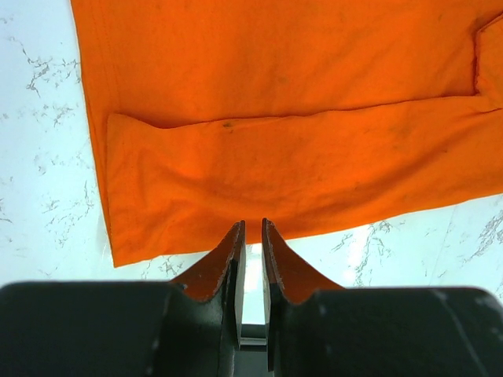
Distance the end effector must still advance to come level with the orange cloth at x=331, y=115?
15.5 cm.
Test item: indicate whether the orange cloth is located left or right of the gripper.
Right.
